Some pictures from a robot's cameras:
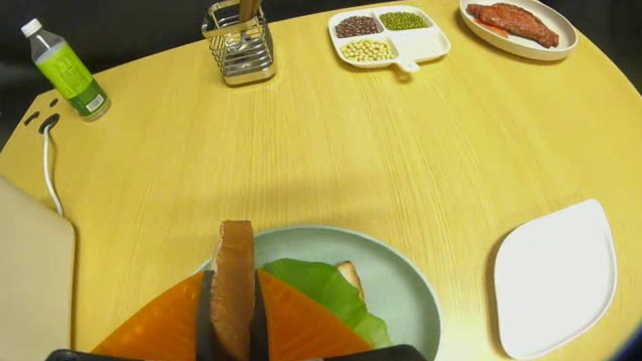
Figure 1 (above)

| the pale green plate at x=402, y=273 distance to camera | 9 inches |
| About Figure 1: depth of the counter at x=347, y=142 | 13 inches |
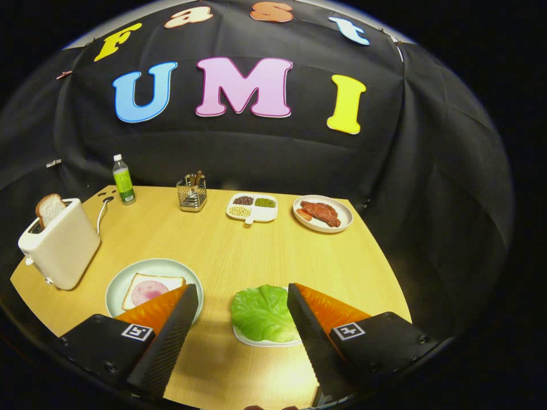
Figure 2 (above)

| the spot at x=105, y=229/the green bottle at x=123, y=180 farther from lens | the green bottle at x=123, y=180 |
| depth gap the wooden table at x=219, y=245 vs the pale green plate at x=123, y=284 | 7 inches |
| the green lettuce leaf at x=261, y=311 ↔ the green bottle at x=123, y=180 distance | 26 inches |
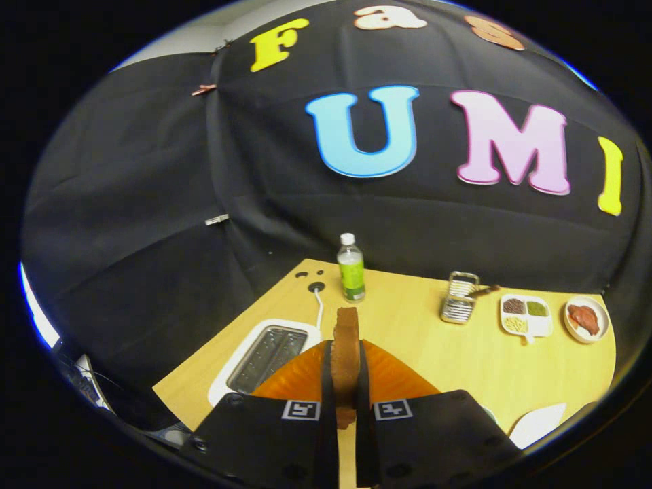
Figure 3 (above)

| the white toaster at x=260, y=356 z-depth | 11 inches |
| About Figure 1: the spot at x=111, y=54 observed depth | 21 inches |
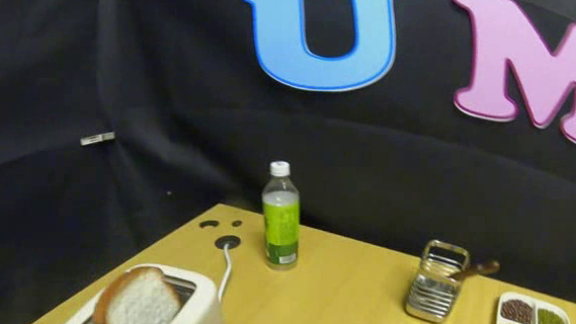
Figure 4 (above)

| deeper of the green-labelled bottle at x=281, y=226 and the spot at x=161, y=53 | the spot at x=161, y=53 |
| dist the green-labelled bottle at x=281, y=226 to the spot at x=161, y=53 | 25 inches |
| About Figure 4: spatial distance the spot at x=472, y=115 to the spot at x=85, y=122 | 36 inches |
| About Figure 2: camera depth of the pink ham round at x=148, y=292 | 10 inches |
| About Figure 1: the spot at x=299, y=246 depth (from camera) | 10 inches |
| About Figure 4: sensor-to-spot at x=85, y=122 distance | 31 inches |
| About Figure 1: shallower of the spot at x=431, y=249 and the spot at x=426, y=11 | the spot at x=431, y=249 |
